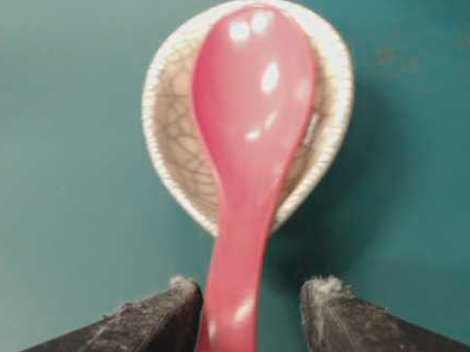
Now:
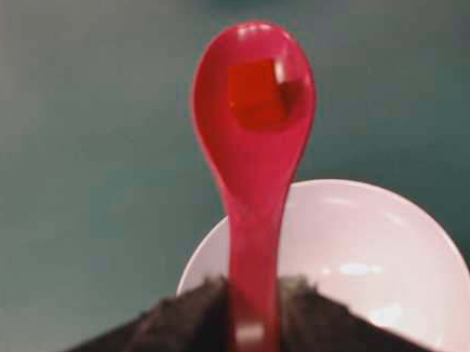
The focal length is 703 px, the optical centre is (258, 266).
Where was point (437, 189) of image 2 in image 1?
out of view
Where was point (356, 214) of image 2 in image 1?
out of view
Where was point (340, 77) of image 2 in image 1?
out of view
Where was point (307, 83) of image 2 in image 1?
moved
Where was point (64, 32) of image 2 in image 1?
out of view
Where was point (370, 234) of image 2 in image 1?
out of view
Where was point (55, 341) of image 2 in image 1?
out of view
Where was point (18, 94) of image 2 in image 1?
out of view
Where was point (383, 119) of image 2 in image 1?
out of view
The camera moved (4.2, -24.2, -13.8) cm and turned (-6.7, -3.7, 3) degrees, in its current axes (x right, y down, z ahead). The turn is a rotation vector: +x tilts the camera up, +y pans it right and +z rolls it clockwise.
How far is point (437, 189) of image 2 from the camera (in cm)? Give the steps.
In image 1: out of view, so can't triangulate
Depth ≈ 44.0 cm
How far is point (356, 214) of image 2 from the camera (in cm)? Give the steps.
In image 1: out of view, so can't triangulate
Depth ≈ 39.2 cm
